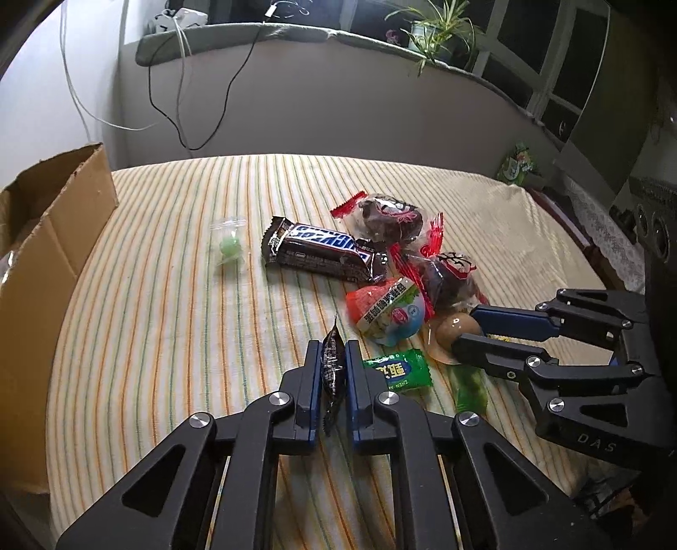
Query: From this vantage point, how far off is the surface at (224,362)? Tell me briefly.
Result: About 11.6 cm.
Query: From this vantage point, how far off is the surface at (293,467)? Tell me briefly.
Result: About 8.9 cm.
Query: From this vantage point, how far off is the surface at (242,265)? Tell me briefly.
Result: About 15.8 cm.
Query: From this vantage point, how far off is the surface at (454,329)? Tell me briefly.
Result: About 13.2 cm.
